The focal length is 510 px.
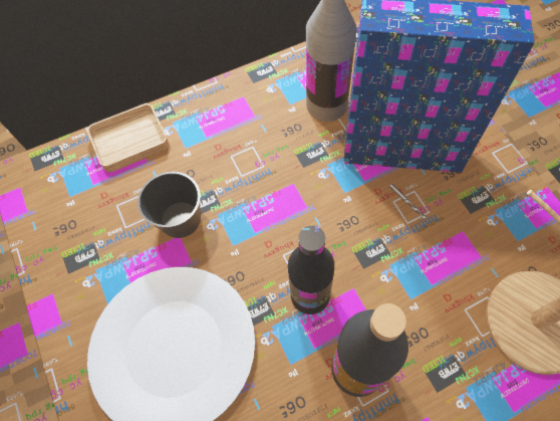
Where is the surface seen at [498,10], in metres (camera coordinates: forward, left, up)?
(0.586, -0.261, 0.239)

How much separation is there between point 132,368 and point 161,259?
163mm

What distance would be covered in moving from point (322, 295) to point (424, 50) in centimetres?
33.7

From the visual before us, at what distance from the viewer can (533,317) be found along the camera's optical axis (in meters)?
0.71

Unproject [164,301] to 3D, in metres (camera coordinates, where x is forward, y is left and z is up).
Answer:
(0.770, 0.171, -0.135)

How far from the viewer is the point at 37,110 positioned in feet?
3.74

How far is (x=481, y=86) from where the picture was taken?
643mm

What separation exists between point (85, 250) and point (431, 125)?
0.56 m

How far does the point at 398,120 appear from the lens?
2.393ft

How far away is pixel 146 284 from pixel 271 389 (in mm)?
240

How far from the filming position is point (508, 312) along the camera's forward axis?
727mm

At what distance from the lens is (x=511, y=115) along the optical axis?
1.69m

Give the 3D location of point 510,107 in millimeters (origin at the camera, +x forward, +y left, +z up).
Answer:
(1702, -799, 358)

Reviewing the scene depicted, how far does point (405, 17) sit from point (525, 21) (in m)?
0.14

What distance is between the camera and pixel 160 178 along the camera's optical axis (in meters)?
0.78

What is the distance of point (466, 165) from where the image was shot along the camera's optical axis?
0.85 meters

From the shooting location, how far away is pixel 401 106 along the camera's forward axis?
2.293 ft
